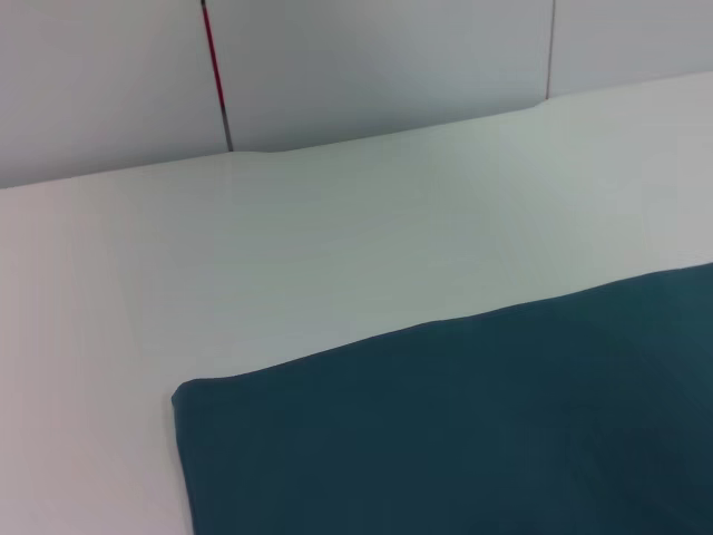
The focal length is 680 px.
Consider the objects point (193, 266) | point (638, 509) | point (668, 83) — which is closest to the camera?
point (638, 509)

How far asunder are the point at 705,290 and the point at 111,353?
42.2 centimetres

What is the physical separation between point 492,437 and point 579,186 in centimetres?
33.4

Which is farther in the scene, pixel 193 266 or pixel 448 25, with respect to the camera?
pixel 448 25

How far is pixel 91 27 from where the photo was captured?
2.180 feet

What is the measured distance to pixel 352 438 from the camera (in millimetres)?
393

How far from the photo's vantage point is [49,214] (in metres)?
0.67

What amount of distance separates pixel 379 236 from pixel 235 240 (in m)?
0.13

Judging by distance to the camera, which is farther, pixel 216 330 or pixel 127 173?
pixel 127 173

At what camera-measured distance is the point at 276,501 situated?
0.36 m

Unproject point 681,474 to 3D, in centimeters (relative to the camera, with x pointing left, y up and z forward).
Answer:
(-17.3, -10.5, 35.7)

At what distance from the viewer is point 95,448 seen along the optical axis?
40.6cm

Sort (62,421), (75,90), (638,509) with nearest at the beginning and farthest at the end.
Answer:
(638,509) < (62,421) < (75,90)

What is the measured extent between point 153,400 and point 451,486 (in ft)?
0.65

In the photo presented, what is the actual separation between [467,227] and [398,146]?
7.60 inches

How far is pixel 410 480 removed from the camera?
365 millimetres

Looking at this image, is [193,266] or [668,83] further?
[668,83]

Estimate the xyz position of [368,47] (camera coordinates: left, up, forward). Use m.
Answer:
(-0.021, 0.244, 0.739)

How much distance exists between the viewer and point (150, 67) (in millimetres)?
697

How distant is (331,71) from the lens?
2.437ft

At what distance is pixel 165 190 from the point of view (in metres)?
0.70

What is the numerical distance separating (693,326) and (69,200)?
1.892ft

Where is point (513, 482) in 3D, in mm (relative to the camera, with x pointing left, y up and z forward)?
(-87, -111, 361)
